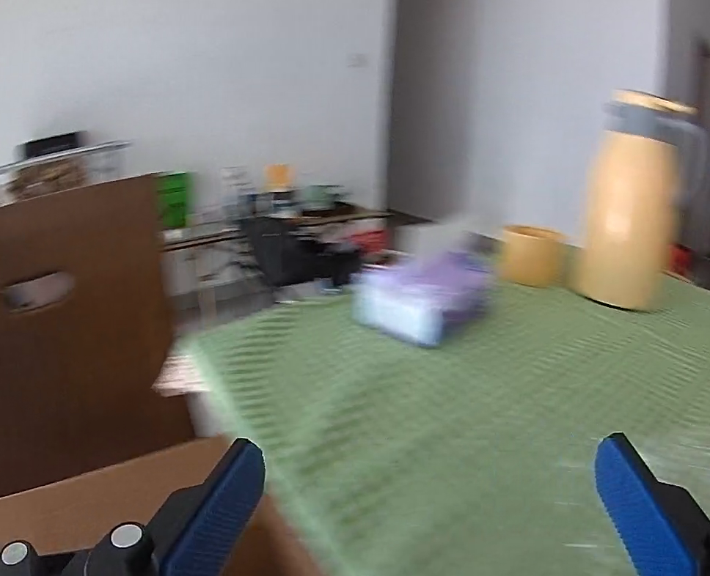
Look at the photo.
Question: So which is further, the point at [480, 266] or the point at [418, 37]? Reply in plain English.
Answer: It's the point at [418, 37].

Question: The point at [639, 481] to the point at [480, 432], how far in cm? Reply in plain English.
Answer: It's about 28.0 centimetres.

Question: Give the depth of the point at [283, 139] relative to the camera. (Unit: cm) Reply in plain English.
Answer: Approximately 251.2 centimetres.

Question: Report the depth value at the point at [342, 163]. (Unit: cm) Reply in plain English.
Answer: It's about 279.3 centimetres away.

